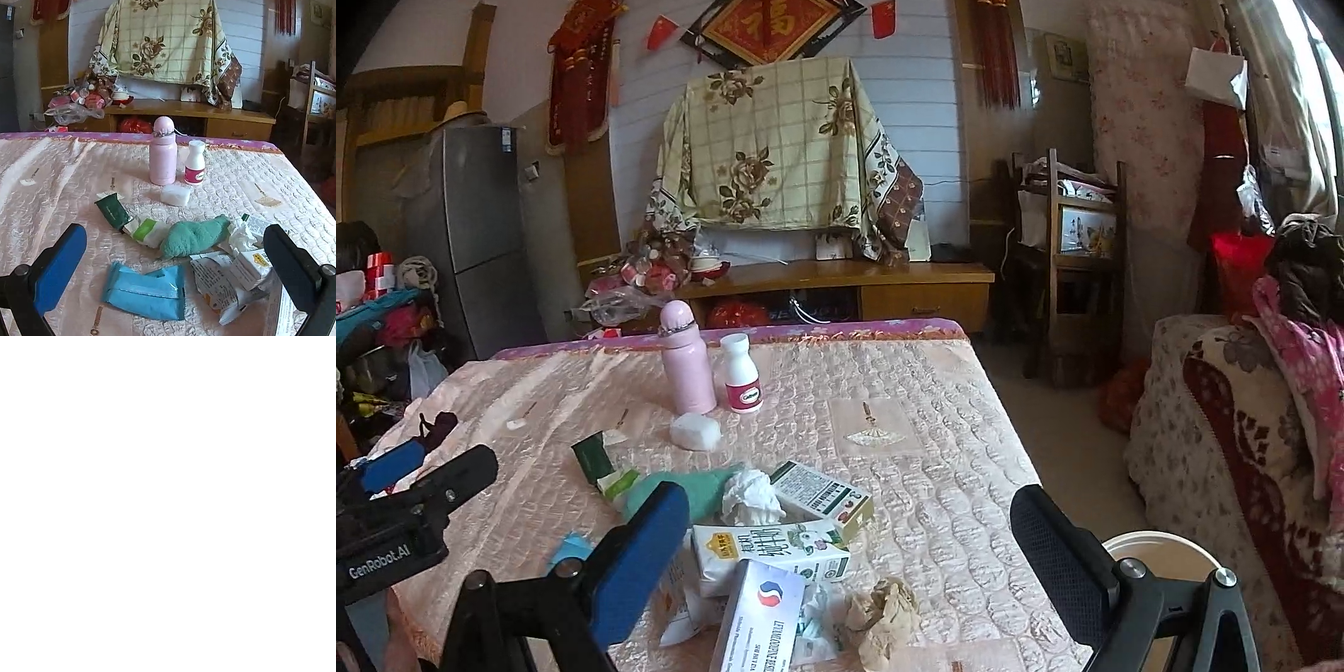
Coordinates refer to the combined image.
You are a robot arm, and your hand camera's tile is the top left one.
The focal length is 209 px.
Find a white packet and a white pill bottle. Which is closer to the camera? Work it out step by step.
White packet: at (175, 195), depth ≈ 44.7 cm
White pill bottle: at (195, 161), depth ≈ 51.0 cm
Depths: 44.7 < 51.0
Answer: white packet
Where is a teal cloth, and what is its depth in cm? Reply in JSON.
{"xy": [195, 235], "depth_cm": 32.6}
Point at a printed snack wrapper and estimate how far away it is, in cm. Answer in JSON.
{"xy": [217, 288], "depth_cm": 25.4}
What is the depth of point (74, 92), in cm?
145.7
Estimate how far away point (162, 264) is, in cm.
31.6
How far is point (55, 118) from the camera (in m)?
1.31
